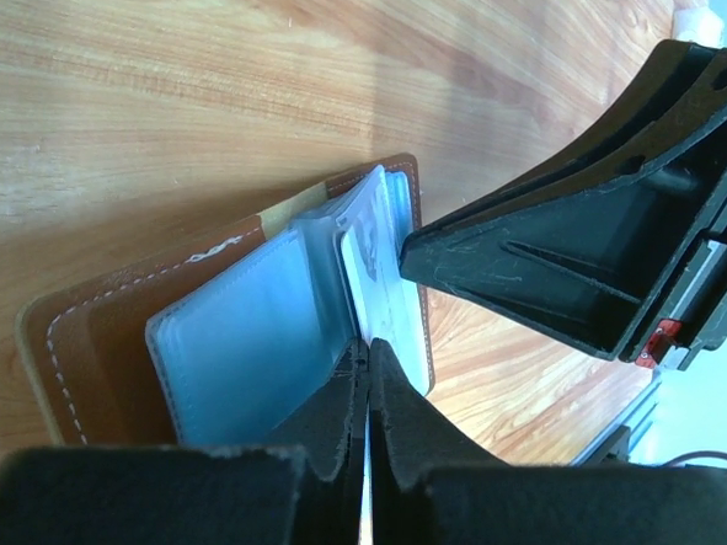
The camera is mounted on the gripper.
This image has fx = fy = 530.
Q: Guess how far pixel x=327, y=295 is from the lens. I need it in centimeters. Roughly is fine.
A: 15 cm
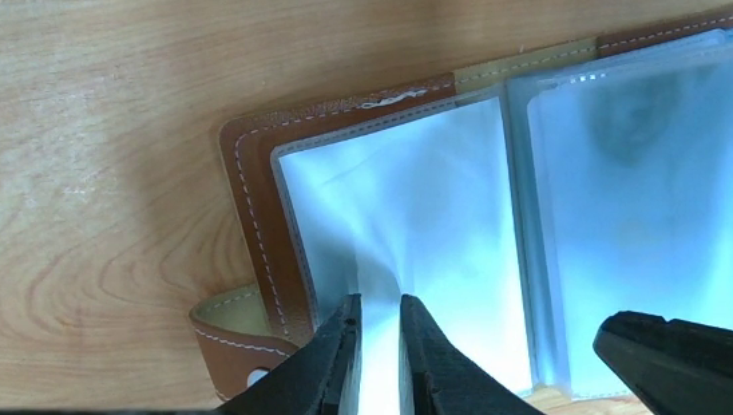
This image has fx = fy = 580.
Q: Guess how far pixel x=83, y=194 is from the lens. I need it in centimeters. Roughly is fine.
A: 13 cm
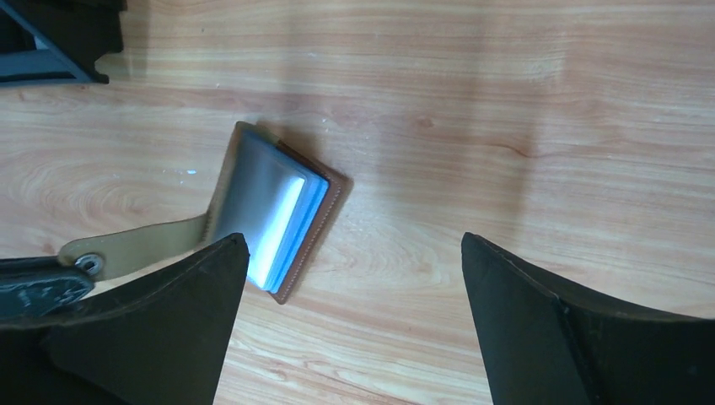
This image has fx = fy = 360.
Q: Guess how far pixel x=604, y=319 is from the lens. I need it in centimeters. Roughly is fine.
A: 6 cm
